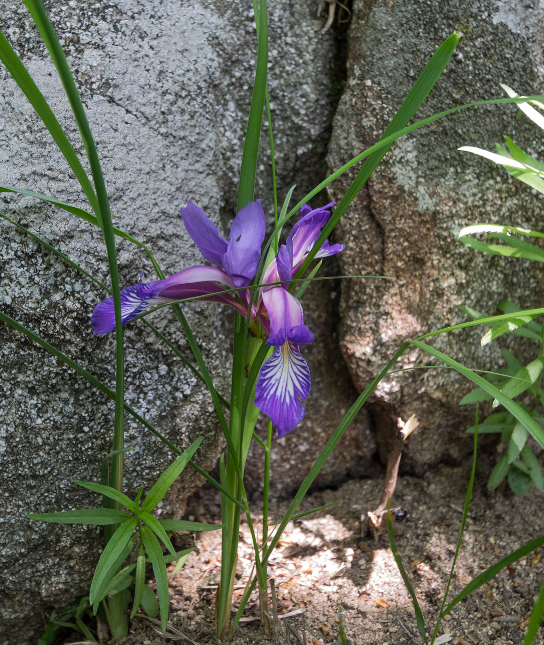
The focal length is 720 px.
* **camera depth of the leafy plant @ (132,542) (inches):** 8.6
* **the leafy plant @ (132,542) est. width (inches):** 2.3
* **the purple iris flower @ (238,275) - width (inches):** 3.2
